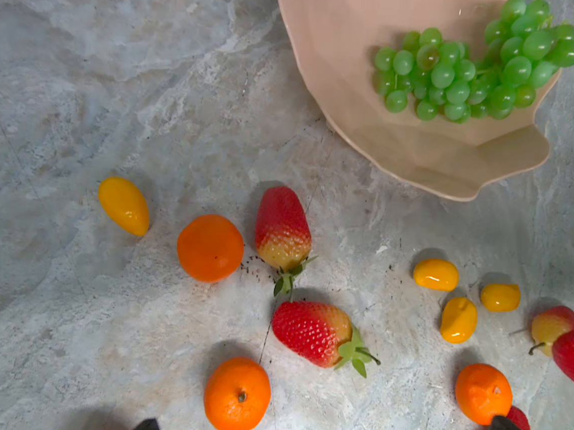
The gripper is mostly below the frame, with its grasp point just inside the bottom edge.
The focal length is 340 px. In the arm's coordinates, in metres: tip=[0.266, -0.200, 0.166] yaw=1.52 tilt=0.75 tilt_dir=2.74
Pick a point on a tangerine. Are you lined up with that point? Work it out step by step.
Tangerine: at (236, 396)
Spot straight below the gripper: (261, 367)
Offset right in the picture ≈ -0.015 m
Offset up in the picture ≈ -0.014 m
Picture right, in the arm's axes = (cos(yaw), sin(yaw)) = (cos(1.52), sin(1.52)) = (0.051, 0.999)
Picture up, in the arm's axes = (-sin(yaw), cos(yaw)) = (-0.999, 0.051)
Move = offset right × picture right + offset up × picture up = -0.015 × (0.051, 0.999) + (-0.014) × (-0.999, 0.051) = (0.013, -0.016) m
Target = tip + move = (0.266, -0.200) + (0.013, -0.016) = (0.279, -0.216) m
Distance to move = √(0.013² + (-0.016)²) = 0.021 m
Lined up (within 0.02 m)? 0.021 ≥ 0.02, so no
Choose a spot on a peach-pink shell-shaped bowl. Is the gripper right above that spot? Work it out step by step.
Peach-pink shell-shaped bowl: at (295, 34)
Spot straight below the gripper: (261, 367)
Offset right in the picture ≈ 0.008 m
Offset up in the picture ≈ 0.209 m
Picture right, in the arm's axes = (cos(yaw), sin(yaw)) = (cos(1.52), sin(1.52)) = (0.051, 0.999)
Picture up, in the arm's axes = (-sin(yaw), cos(yaw)) = (-0.999, 0.051)
Move = offset right × picture right + offset up × picture up = 0.008 × (0.051, 0.999) + 0.209 × (-0.999, 0.051) = (-0.208, 0.019) m
Target = tip + move = (0.266, -0.200) + (-0.208, 0.019) = (0.058, -0.181) m
Distance to move = √((-0.208)² + 0.019²) = 0.209 m
Lined up (within 0.02 m)? 0.209 ≥ 0.02, so no
